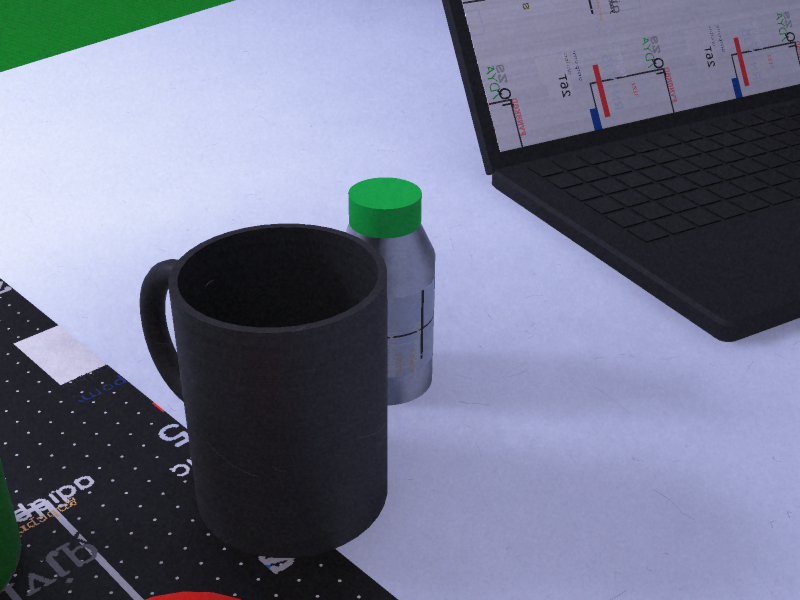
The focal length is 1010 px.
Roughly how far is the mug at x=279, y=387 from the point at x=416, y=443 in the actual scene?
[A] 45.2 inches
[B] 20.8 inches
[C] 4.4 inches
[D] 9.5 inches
C

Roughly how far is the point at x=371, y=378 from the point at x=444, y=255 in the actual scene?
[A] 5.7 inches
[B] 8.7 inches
B

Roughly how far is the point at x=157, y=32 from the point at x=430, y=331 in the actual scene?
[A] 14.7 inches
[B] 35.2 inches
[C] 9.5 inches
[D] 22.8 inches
D

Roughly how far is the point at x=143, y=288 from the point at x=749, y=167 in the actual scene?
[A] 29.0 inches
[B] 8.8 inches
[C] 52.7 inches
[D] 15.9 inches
D

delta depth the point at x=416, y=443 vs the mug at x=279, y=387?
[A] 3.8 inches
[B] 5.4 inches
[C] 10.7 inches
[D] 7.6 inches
A

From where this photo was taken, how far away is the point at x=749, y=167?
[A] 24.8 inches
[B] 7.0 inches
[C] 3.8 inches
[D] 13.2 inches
A

